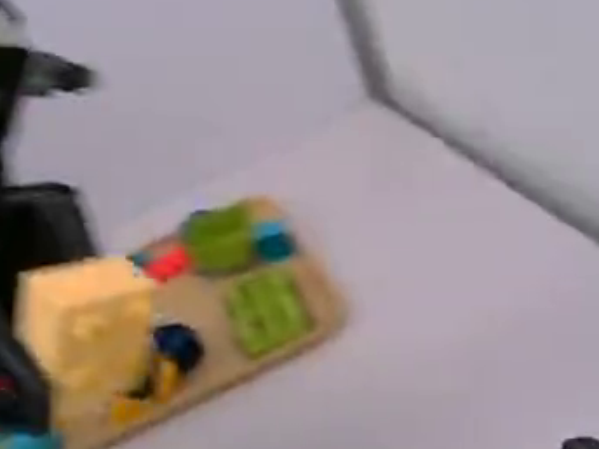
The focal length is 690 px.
depth from camera for the tray at (319, 300)
a) 1782 mm
b) 3084 mm
c) 594 mm
d) 1029 mm
c
Need to know how much deeper the surface at (195, 275) is than the surface at (80, 442).
a) 159 mm
b) 303 mm
c) 84 mm
a
From this vantage point, how far off is the surface at (477, 270)?
a) 1198 mm
b) 274 mm
c) 573 mm
d) 131 mm
c
In terms of distance from the camera, by what margin does the surface at (342, 101) exceed the surface at (462, 242)?
a) 1283 mm
b) 303 mm
c) 623 mm
b
The surface at (232, 49) is less than 2000 mm from camera, true?
a) Yes
b) No
a
What's the range from the camera to the surface at (206, 307)?
a) 399 mm
b) 646 mm
b
